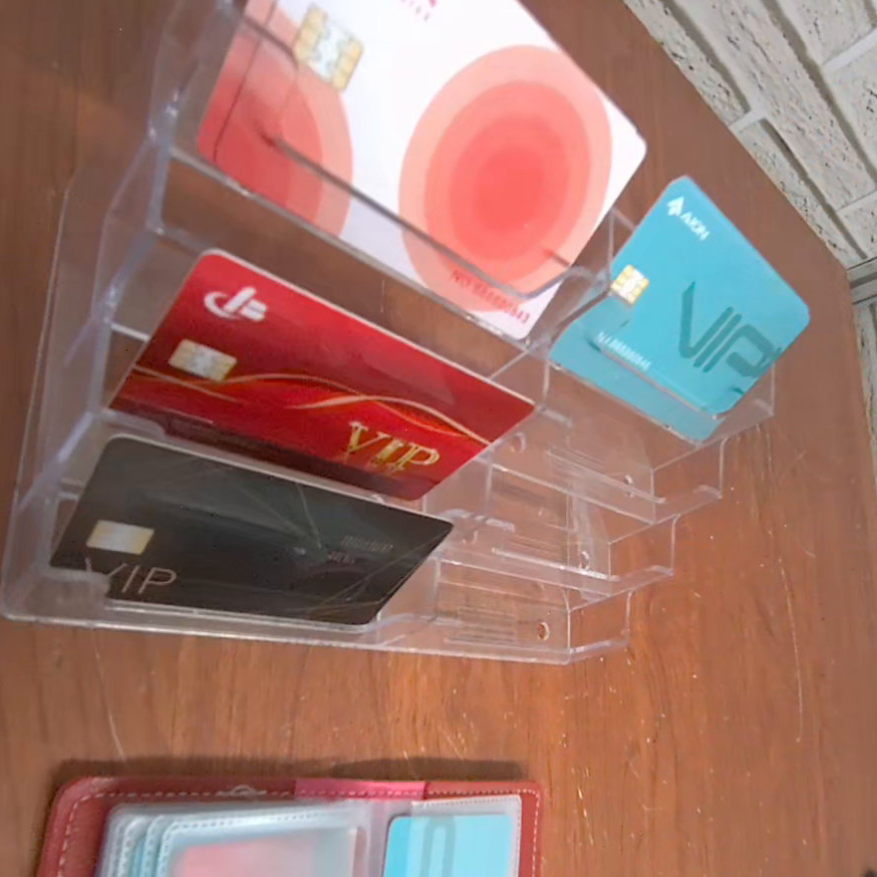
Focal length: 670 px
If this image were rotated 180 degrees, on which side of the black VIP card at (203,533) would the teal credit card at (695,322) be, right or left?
left
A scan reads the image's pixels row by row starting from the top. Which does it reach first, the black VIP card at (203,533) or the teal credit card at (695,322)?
the teal credit card
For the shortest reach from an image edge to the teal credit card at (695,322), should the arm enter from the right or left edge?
right
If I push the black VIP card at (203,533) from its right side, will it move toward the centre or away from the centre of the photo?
away from the centre
